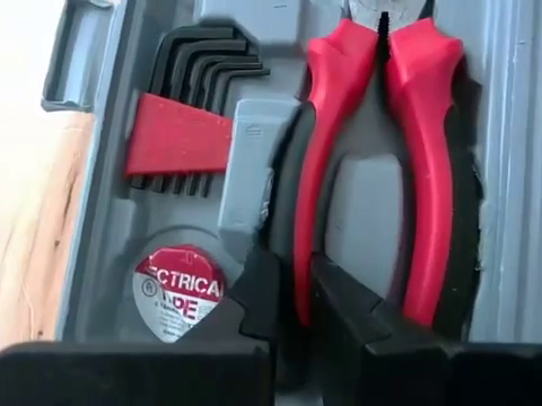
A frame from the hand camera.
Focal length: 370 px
[request] So how far away from us is the spot at pixel (296, 318) in this picture?
[reply] Close to 4 in.
[request] Does the spot at pixel (29, 109) or the spot at pixel (160, 280) sit farther from the camera?
[reply] the spot at pixel (29, 109)
[request] Is the pliers at (296, 254) less than 7 in away from where the picture was taken?
[reply] yep
[request] Tell me which of the spot at pixel (278, 267) and the spot at pixel (199, 42) sits nearer to the lens.
[reply] The spot at pixel (278, 267) is nearer the lens.
[request] how far apart the pliers at (296, 254) and the spot at pixel (73, 328)
[reply] About 3 in.
